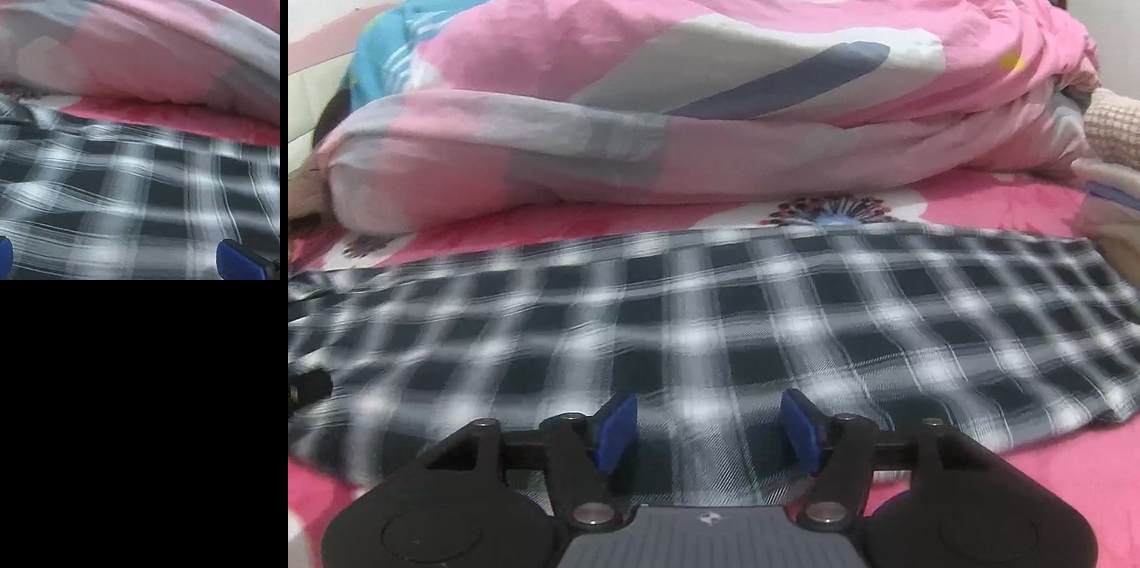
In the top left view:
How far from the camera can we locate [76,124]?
1.023 feet

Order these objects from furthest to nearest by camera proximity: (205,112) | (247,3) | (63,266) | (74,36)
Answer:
(205,112) > (74,36) > (247,3) > (63,266)

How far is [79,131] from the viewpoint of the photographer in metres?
0.302

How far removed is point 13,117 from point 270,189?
0.800ft

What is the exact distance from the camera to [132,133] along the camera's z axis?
1.026 feet

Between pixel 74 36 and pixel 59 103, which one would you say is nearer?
pixel 74 36

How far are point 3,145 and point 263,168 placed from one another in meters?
0.242

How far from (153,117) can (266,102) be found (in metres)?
0.146

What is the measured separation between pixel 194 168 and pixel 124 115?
163 mm

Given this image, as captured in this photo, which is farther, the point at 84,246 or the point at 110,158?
the point at 110,158

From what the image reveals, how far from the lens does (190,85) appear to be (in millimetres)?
386

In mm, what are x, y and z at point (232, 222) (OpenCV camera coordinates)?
(66, 56, 212)

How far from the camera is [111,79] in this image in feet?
1.341

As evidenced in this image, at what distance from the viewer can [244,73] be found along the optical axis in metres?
0.348

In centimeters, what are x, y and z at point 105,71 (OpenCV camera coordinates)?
(-4.3, -8.8, 40.0)

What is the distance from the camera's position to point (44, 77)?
43.4 centimetres

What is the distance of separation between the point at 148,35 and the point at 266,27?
0.445ft

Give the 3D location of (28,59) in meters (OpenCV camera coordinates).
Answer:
(-0.155, -0.116, 0.421)

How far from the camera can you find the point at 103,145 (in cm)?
28.5

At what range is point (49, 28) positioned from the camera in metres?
0.385

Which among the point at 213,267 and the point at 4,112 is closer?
the point at 213,267

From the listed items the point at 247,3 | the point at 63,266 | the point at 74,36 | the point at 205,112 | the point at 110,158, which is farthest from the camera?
the point at 205,112
